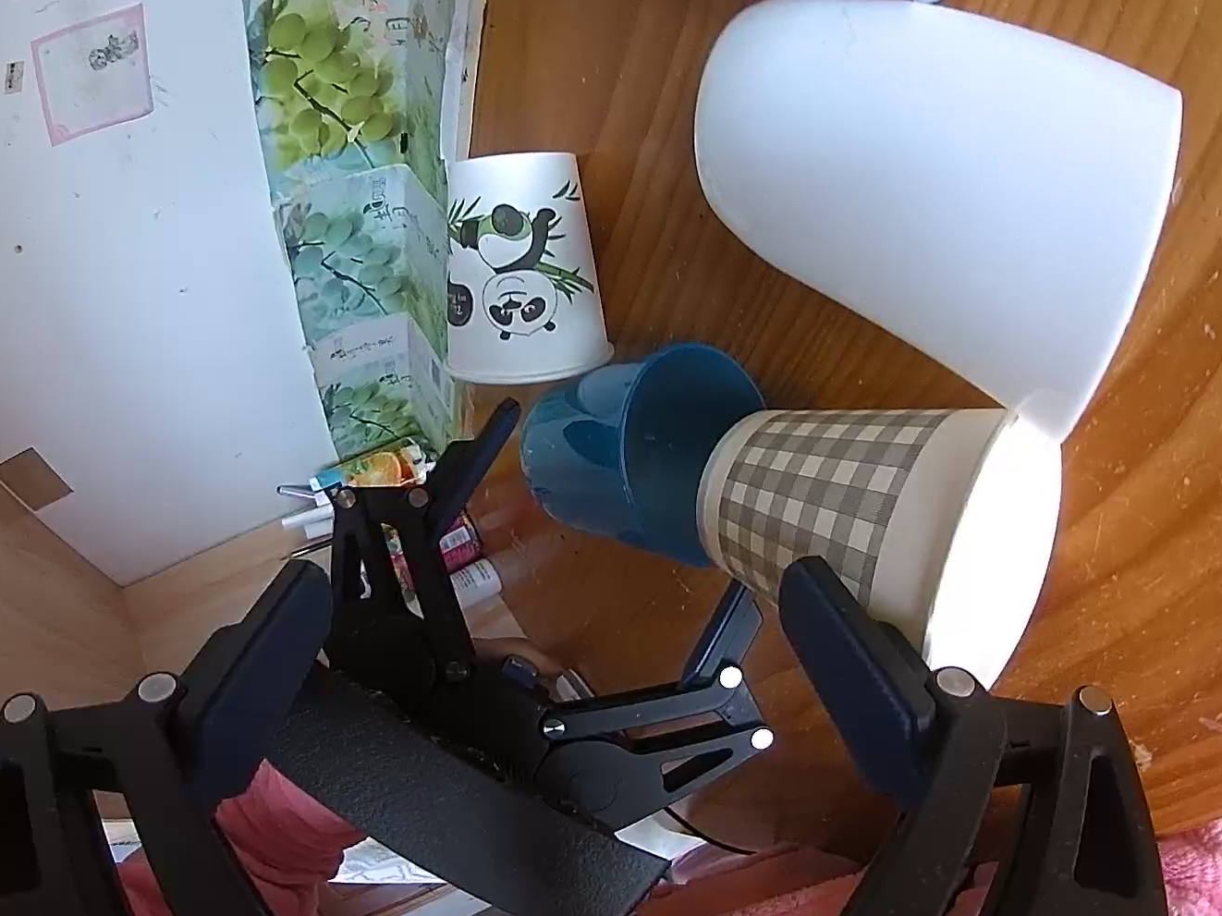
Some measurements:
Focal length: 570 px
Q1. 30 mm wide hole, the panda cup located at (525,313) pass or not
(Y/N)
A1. N

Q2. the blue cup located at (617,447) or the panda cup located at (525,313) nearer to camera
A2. The blue cup

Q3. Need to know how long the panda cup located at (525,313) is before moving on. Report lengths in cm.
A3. Around 8.5 cm

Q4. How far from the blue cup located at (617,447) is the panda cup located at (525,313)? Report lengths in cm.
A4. Around 6.8 cm

